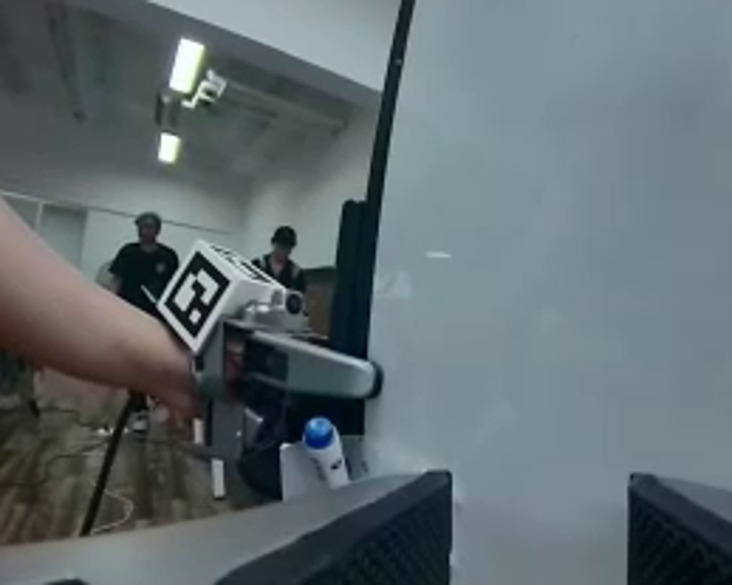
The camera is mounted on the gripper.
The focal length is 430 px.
Looking at point [170, 134] and point [498, 12], the one further back is point [170, 134].
Looking at point [230, 187] and point [182, 49], the one further back is point [230, 187].
In this image, the depth of point [289, 476] is roughly 13.3in.
The depth of point [385, 394] is 12.0in.
From the viewpoint of this photo, point [363, 306] is 13.6in away.
